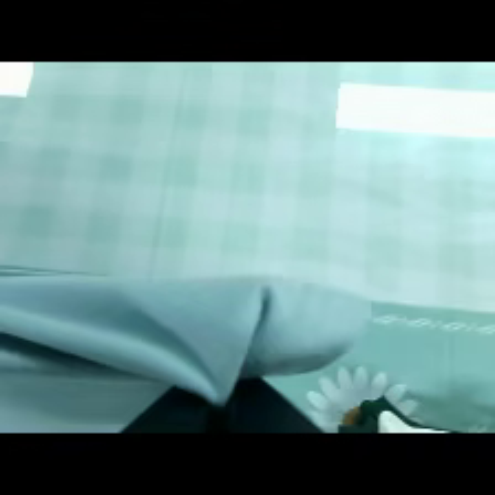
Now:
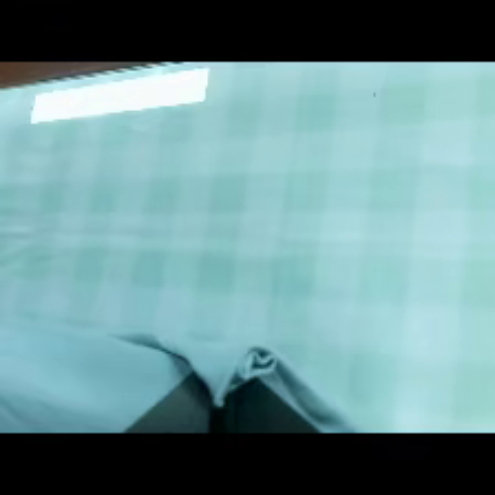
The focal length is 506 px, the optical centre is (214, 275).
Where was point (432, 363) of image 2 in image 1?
[272, 214]
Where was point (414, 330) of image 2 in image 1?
[260, 194]
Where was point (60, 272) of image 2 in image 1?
out of view
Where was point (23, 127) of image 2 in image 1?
out of view
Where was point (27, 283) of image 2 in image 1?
out of view
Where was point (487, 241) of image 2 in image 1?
[304, 139]
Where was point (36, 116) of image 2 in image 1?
out of view
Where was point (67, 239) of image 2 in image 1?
out of view
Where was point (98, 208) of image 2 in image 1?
out of view
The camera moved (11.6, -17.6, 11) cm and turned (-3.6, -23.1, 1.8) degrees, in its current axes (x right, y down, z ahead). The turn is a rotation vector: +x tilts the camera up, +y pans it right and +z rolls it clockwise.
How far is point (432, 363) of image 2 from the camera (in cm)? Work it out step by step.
Same point in image 1: (272, 214)
Lens distortion: small
Without the rotation = (272, 214) rotated by (3.6, 23.1, -1.8) degrees = (501, 164)
Shift in y = 164 − 363 = -199 px
Pixels from centre = 164 − 275 = -111 px
Depth = (focal length × move down − pixels from centre × move ahead) / shift = (506 × (-17.6) − (-111) × 11) / (-199) = (-8905.6 − (-1221)) / (-199) = -7684.6 / (-199) = 38.6 cm
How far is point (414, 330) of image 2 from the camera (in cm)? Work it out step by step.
Same point in image 1: (260, 194)
Lens distortion: small
Without the rotation = (260, 194) rotated by (3.6, 23.1, -1.8) degrees = (485, 143)
Shift in y = 143 − 330 = -187 px
Pixels from centre = 143 − 275 = -132 px
Depth = (focal length × move down − pixels from centre × move ahead) / shift = (506 × (-17.6) − (-132) × 11) / (-187) = (-8905.6 − (-1452)) / (-187) = -7453.6 / (-187) = 39.9 cm
